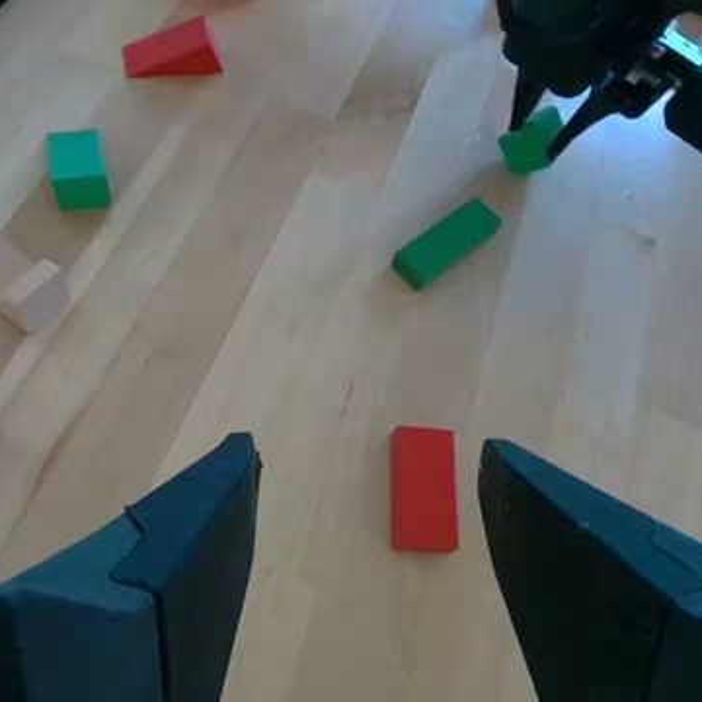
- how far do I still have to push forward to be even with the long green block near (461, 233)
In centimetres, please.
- About 30.3 centimetres.
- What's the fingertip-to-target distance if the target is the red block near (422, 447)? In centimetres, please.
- About 22.6 centimetres.
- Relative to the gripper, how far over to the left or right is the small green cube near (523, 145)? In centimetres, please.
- 13.0 centimetres right.
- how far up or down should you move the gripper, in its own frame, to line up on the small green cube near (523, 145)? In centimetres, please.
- 4.6 centimetres up.
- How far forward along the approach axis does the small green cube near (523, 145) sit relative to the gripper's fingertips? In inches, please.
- About 13.8 inches.
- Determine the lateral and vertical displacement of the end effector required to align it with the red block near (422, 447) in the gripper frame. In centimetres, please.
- 4.5 centimetres right; 10.1 centimetres down.
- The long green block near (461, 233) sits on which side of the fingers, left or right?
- Right.
